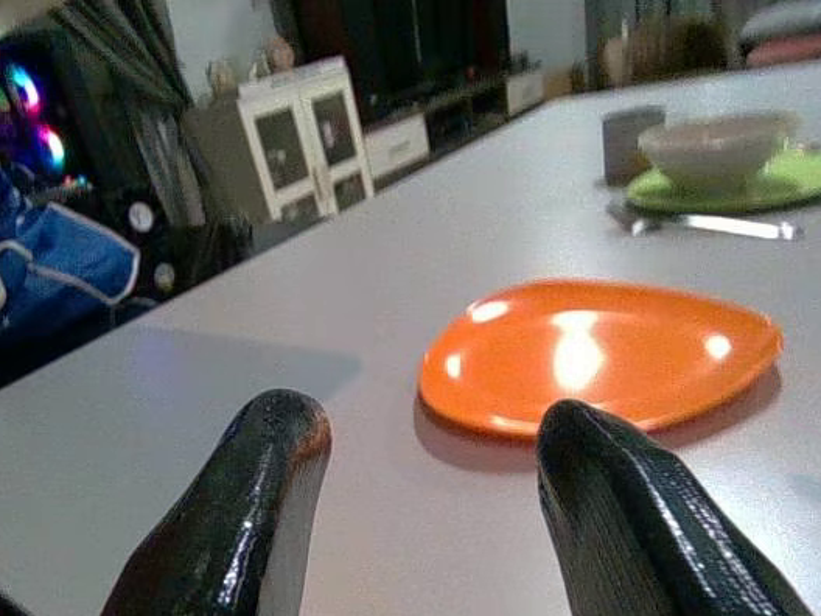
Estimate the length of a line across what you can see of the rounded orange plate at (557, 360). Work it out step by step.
Physical size ≈ 21.5 cm
Edges: (425, 360), (773, 360)
Size in pixels = 773 − 425 = 348 px
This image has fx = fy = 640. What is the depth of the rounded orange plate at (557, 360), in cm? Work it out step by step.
Depth = focal length × physical size ÷ size in pixels = 640 × 21.5 ÷ 348 = 39.5 cm
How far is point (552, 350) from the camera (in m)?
0.44
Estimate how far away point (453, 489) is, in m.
0.34
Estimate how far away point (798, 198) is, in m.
0.61
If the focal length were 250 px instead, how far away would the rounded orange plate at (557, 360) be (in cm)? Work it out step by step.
Depth = focal length × physical size ÷ size in pixels = 250 × 21.5 ÷ 348 = 15.4 cm
